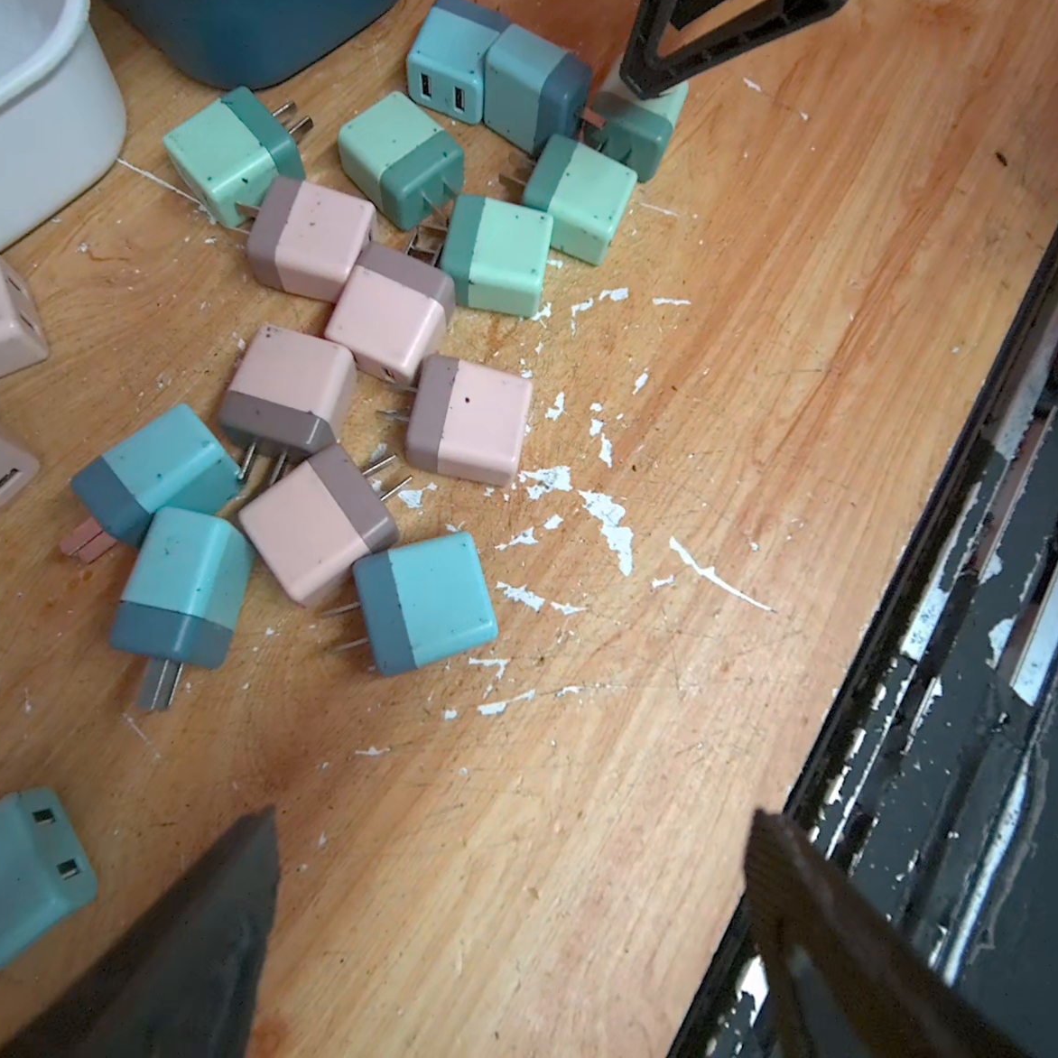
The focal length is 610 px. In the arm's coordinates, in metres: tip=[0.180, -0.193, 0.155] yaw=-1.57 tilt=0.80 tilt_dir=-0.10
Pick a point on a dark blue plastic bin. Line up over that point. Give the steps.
Dark blue plastic bin: pixel (239, 29)
Where the gripper would land: (468, 769)
Offset right in the picture ≈ -0.108 m
Offset up in the picture ≈ 0.286 m
Picture right, in the arm's axes = (cos(yaw), sin(yaw)) = (cos(-1.57), sin(-1.57)) = (0.001, -1.000)
Picture up, in the arm's axes = (-sin(yaw), cos(yaw)) = (1.000, 0.001)
Move = offset right · picture right + offset up · picture up = -0.108 · (0.001, -1.000) + 0.286 · (1.000, 0.001) = (0.286, 0.108) m
New position = tip + move = (0.180, -0.193) + (0.286, 0.108) = (0.466, -0.085) m
Length of the move = √(0.286² + 0.108²) = 0.306 m
Lined up already (within 0.02 m)? 0.306 ≥ 0.02, so no
